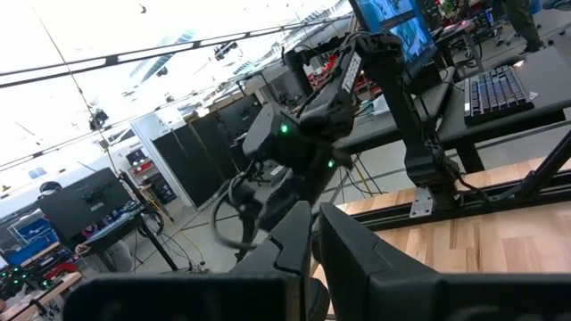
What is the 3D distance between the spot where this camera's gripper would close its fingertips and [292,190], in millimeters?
271

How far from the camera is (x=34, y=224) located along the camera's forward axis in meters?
2.967

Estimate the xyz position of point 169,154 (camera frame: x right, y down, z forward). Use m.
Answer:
(-1.996, -0.139, 4.880)

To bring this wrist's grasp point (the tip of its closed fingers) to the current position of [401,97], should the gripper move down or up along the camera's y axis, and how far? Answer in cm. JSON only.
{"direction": "up", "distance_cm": 14.8}

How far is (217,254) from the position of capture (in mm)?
3354

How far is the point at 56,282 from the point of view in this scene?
94.99 inches

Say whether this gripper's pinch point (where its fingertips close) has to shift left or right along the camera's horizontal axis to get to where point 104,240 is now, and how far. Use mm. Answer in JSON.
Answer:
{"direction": "left", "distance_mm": 1752}

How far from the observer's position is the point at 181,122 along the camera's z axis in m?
4.942

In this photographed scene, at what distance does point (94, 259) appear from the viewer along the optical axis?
2.825 metres

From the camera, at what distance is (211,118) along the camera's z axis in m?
5.050

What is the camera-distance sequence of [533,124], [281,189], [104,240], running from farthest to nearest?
[104,240] → [533,124] → [281,189]

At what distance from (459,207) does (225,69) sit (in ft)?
16.222

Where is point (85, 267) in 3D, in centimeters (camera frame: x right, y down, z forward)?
(-196.1, 100.8, 276.6)

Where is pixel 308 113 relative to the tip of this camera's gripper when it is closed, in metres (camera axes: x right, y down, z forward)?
(0.017, -0.085, 0.279)

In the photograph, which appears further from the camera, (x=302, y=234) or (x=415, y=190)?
(x=415, y=190)

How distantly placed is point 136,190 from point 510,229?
10.290 ft

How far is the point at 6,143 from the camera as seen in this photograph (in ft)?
11.563

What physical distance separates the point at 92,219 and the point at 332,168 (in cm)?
305.5

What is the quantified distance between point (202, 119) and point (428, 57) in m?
4.417

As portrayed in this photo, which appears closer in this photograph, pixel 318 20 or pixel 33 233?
pixel 33 233

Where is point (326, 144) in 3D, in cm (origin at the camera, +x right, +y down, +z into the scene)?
(5.1, -2.4, 38.8)

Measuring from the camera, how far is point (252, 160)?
37.8cm

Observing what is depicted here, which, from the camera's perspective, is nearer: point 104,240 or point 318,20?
point 104,240

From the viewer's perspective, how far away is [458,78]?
1168 millimetres

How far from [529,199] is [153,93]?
5.130 m

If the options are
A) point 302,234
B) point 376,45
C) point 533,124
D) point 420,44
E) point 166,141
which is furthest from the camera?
point 166,141

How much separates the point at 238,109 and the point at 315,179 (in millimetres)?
4747
